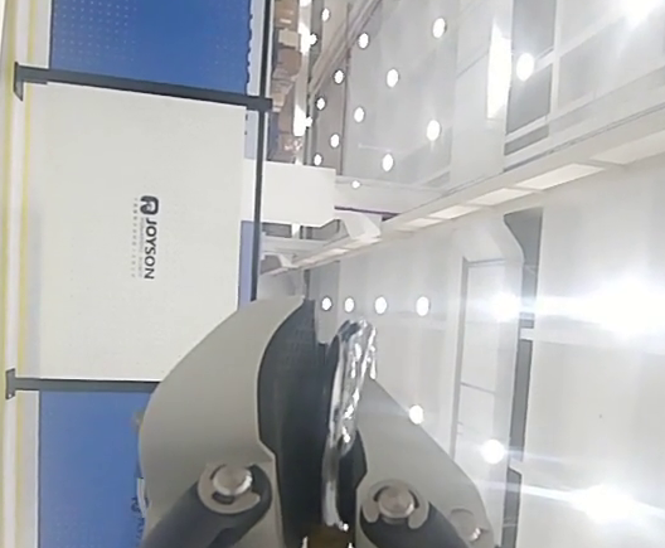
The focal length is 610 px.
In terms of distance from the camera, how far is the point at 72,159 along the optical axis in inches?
113.47

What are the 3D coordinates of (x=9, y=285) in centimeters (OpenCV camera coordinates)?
(-152.0, 5.1, 284.1)

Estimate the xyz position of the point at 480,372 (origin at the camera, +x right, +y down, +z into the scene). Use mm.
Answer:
(1575, 1038, 6318)

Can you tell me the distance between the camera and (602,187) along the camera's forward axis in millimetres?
5516

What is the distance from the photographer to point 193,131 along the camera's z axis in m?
2.965

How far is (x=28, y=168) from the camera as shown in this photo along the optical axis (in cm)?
285.8

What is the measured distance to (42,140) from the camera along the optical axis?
2.865m

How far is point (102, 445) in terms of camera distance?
2913mm

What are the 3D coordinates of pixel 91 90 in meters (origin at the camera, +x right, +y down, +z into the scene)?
(-1.110, -0.841, 2.891)

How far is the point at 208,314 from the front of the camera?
2986 millimetres

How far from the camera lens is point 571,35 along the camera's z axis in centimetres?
576.6

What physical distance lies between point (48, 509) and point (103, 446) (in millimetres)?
436

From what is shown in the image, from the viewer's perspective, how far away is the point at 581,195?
5665mm
